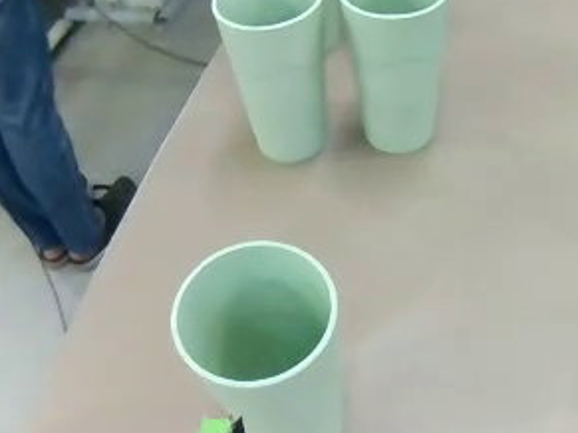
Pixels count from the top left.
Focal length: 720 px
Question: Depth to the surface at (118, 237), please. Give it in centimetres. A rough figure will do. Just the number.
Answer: 64

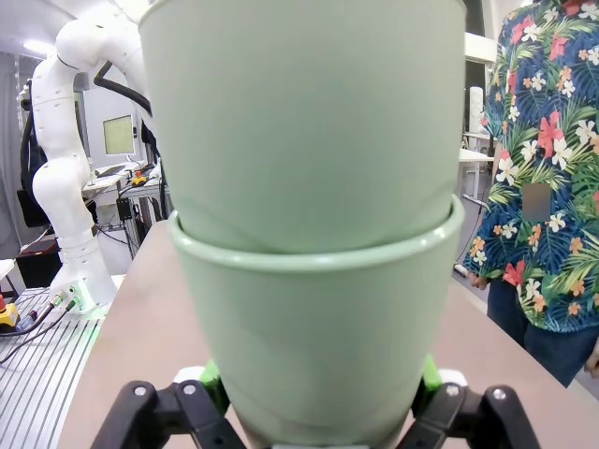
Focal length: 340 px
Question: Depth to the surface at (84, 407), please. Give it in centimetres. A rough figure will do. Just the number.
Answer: 33

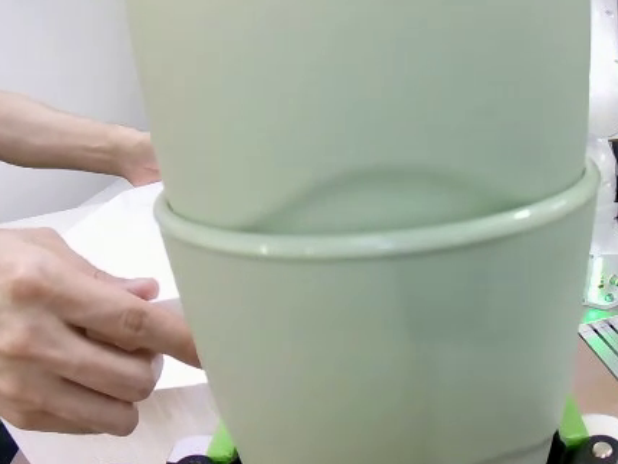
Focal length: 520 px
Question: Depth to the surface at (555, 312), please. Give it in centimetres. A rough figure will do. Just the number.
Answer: 7

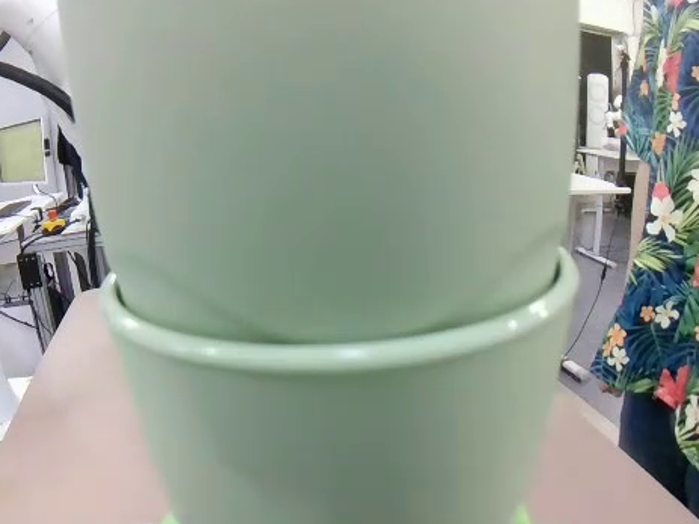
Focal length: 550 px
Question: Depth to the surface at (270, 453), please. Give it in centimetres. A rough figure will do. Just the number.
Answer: 6

